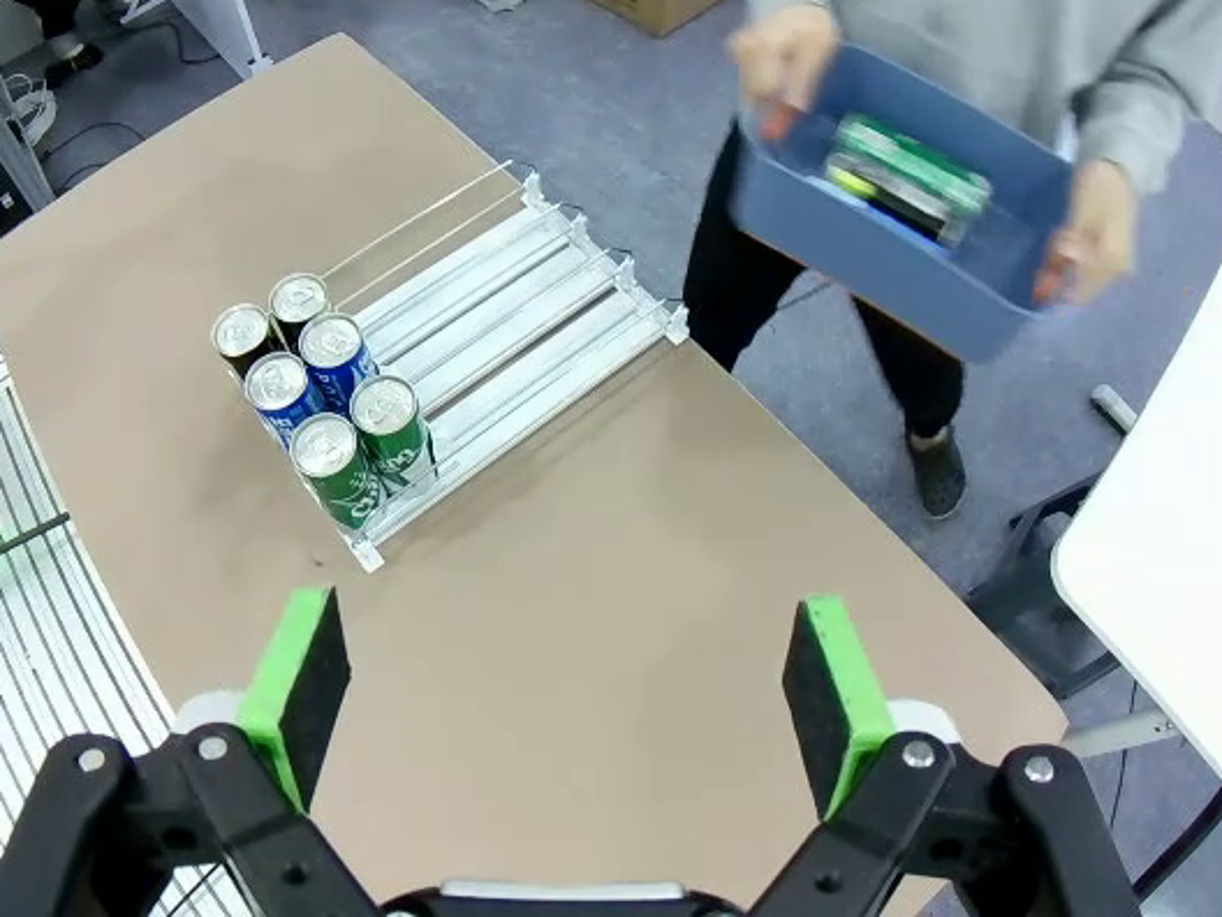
**Question:** Is the green can at (329, 459) narrow enough for a 0.03 meters grip? Answer in JSON.
**Answer:** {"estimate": false}

**Question:** To bring the green can at (329, 459) to the blue bin at (966, 297), should the robot move it toward the left or the right side of the image? Answer in JSON.
**Answer:** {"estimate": "right"}

**Question:** On screen, must the blue bin at (966, 297) move down or up to reach the green can at (329, 459)? Answer in JSON.
**Answer:** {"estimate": "down"}

